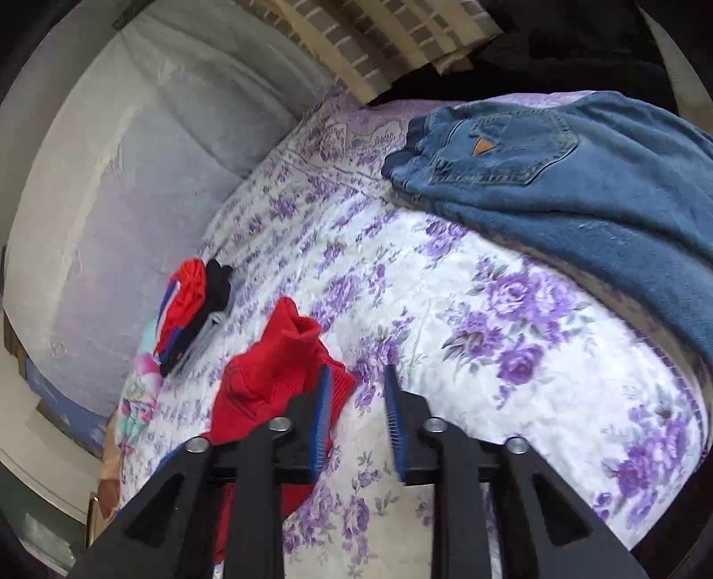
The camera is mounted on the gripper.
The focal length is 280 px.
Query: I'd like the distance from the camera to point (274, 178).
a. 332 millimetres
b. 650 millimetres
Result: b
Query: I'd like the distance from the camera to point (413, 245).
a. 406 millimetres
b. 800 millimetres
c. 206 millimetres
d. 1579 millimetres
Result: c
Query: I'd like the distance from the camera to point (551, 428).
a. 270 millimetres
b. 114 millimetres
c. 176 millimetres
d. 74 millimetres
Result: d
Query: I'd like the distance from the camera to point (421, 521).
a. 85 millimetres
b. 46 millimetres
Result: a
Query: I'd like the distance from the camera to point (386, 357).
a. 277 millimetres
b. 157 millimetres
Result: b
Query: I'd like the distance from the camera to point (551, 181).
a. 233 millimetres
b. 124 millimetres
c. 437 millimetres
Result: b
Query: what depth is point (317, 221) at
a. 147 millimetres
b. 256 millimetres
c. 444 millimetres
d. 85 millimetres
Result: c
